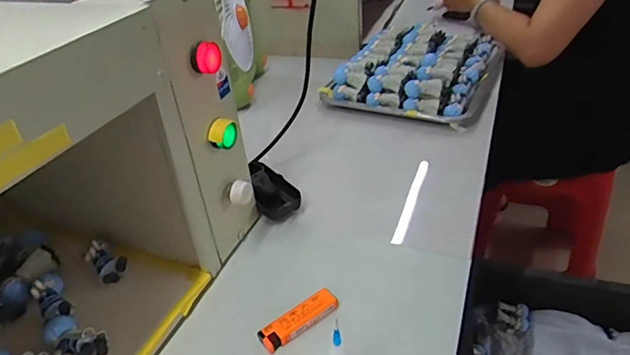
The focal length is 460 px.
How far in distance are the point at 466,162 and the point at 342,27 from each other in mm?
395

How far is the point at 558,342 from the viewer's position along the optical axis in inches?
29.92

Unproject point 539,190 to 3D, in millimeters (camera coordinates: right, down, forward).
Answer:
(550, 33, 1117)

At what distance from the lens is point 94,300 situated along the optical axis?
0.451 m

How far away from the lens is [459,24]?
100.3cm

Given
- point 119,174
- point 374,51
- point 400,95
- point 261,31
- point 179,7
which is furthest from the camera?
point 261,31

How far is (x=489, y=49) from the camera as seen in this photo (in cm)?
82.1

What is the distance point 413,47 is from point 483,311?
48.9cm

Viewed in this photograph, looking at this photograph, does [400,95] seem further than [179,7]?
Yes

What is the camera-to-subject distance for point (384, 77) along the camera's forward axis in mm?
718

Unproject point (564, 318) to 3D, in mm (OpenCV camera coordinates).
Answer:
(436, 246, 797)

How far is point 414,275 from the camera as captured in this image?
46.2cm

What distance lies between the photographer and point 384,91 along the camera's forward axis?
0.723m

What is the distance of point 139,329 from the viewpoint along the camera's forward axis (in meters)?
0.436

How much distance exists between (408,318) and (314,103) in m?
0.435

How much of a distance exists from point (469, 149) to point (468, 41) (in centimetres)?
32.0

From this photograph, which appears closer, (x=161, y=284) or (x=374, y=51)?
(x=161, y=284)

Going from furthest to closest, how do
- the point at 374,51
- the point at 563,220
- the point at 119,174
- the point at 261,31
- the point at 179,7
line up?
the point at 563,220, the point at 261,31, the point at 374,51, the point at 119,174, the point at 179,7

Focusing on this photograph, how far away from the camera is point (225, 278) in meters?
0.483

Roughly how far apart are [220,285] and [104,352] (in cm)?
12.2

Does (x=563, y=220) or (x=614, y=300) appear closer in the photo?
(x=614, y=300)

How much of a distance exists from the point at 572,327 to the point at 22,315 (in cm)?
81.0

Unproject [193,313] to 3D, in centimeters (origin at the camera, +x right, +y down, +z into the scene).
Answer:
(-11.9, 13.3, 44.7)
